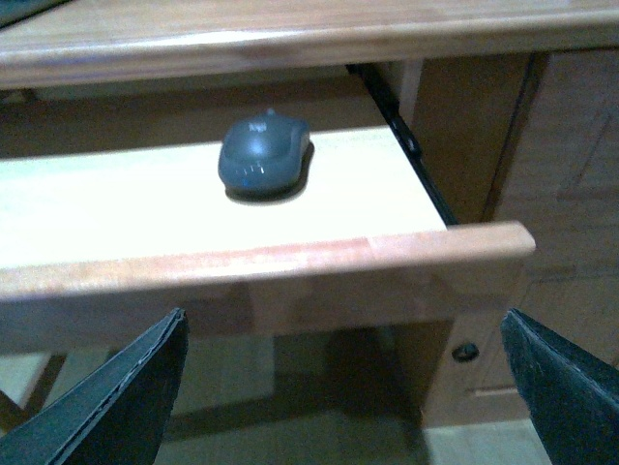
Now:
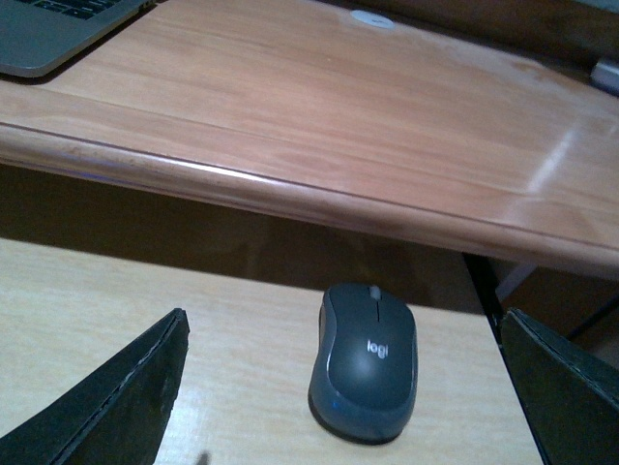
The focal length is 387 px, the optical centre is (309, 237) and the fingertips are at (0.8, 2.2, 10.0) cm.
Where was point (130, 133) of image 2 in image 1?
[54, 41]
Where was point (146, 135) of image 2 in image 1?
[68, 40]
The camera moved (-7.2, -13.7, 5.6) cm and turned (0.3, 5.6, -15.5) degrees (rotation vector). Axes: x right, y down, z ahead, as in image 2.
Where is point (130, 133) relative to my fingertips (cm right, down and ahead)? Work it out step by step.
In image 1: (54, 41)
Lens distortion: small
With the camera's turn undone = (54, 41) rotated by (-0.3, -5.6, 15.5) degrees = (65, -39)
Shift in y = -39 - 133 = -172 px
Pixels from centre = -39 - 237 = -276 px
Depth = (focal length * move down - pixels from centre * move ahead) / shift = (387 * (-13.7) - (-276) * 5.6) / (-172) = (-5301.9 - (-1545.6)) / (-172) = -3756.3 / (-172) = 21.8 cm
Right of the camera = (x - centre x) * depth / focal length = (130 - 309) * 21.8 / 387 = -10.1 cm
Down from the camera = (y - centre y) * depth / focal length = (133 - 237) * 21.8 / 387 = -5.9 cm
From the fingertips = (right, down, depth) - fingertips = (-10.1, -5.9, 21.8) - (0.8, 2.2, 10.0) = (-10.9, -8.1, 11.8) cm
Between the fingers? no
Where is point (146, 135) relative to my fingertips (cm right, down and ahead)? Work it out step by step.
In image 1: (68, 40)
Lens distortion: small
With the camera's turn undone = (68, 40) rotated by (-0.3, -5.6, 15.5) degrees = (80, -35)
Shift in y = -35 - 135 = -170 px
Pixels from centre = -35 - 237 = -272 px
Depth = (focal length * move down - pixels from centre * move ahead) / shift = (387 * (-13.7) - (-272) * 5.6) / (-170) = (-5301.9 - (-1523.2)) / (-170) = -3778.7 / (-170) = 22.2 cm
Right of the camera ~ -9.5 cm
Down from the camera ~ -5.9 cm
From the fingertips = (right, down, depth) - fingertips = (-9.5, -5.9, 22.2) - (0.8, 2.2, 10.0) = (-10.3, -8.1, 12.2) cm
Between the fingers? no
